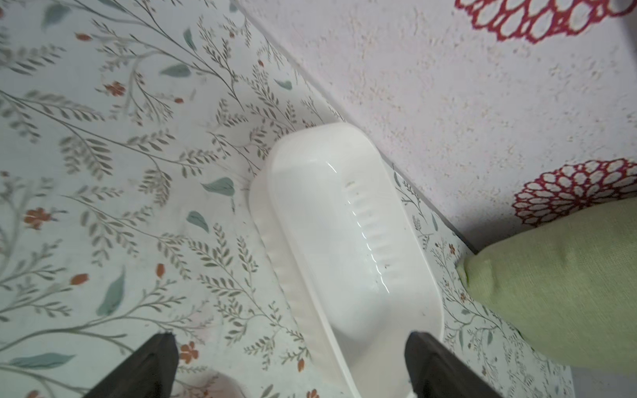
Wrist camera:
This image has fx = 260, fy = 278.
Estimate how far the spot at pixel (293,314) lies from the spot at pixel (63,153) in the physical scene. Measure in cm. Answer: approx 22.5 cm
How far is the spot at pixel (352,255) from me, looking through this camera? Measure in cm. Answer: Roughly 32.5 cm.
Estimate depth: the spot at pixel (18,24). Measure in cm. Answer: Somewhere near 18.0 cm.
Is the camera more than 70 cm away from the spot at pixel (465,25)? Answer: no
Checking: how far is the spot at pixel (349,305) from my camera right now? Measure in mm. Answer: Close to 301 mm.
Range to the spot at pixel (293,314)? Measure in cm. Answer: It's 25.6 cm away.
